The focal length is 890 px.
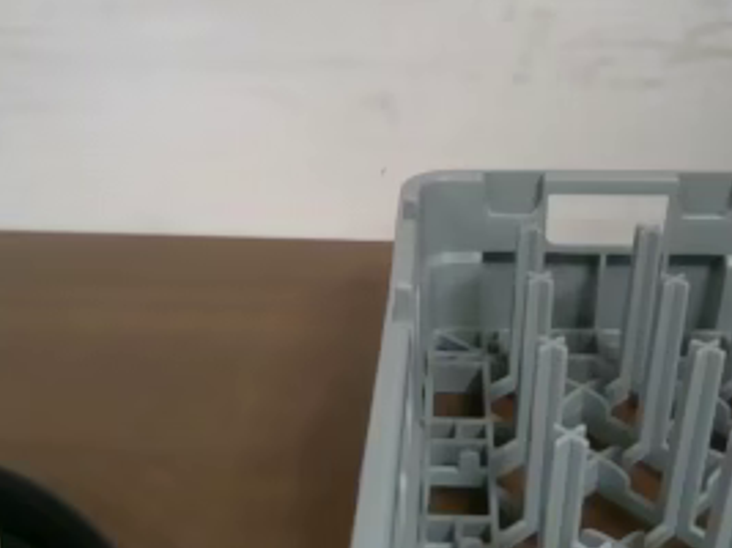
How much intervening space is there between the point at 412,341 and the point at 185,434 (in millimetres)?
164

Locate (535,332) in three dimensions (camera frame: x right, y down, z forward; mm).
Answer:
(79, 28, 410)

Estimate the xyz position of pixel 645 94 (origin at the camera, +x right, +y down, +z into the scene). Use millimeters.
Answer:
(177, -113, 569)

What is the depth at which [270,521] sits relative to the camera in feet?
1.214

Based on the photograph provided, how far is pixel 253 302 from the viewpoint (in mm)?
554

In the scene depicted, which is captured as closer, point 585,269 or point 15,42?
point 585,269

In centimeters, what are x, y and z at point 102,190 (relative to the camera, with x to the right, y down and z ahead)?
(-18.9, -5.9, 64.8)

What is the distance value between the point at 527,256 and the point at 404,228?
78 mm

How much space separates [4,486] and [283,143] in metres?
0.329

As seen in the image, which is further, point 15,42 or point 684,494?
point 15,42

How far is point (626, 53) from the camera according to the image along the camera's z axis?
56.0 cm

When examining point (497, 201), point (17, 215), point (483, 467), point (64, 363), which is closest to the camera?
point (483, 467)

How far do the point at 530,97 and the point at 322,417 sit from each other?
26.4cm

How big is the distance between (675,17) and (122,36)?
35.3 cm

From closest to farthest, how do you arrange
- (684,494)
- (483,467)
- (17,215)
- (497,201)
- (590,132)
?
(684,494) → (483,467) → (497,201) → (590,132) → (17,215)

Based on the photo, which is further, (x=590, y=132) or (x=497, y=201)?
(x=590, y=132)

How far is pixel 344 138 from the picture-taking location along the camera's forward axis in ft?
1.996

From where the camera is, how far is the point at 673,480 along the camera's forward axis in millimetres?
328

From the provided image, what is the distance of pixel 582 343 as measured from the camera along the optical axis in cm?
47.0

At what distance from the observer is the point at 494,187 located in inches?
17.45

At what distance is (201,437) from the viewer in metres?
0.427

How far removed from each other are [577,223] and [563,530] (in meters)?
0.344

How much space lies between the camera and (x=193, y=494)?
38.7 cm
